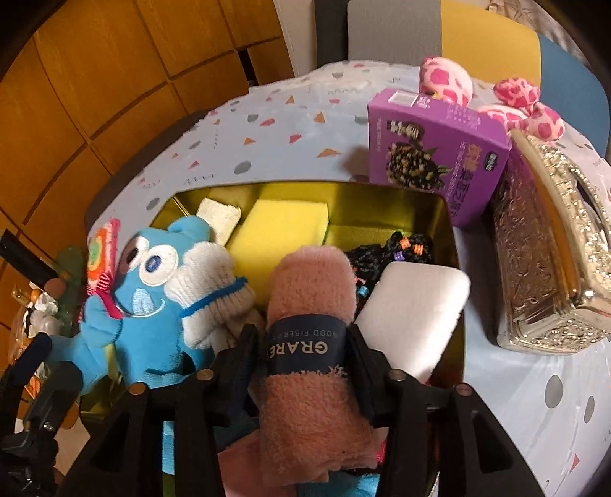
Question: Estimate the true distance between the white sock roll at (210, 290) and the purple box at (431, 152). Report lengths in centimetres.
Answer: 18.2

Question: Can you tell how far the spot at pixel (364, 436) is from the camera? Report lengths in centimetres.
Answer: 6.9

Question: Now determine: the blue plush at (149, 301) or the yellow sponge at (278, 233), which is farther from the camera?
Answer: yellow sponge

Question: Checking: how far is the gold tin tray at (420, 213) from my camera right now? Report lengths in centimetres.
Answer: 16.9

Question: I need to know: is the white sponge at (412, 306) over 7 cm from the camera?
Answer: Yes.

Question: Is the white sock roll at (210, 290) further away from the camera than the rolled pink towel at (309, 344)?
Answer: Yes.

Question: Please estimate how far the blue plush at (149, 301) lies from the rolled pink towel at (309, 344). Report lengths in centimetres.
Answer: 11.4

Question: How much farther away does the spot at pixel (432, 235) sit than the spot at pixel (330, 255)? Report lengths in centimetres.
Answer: 4.4

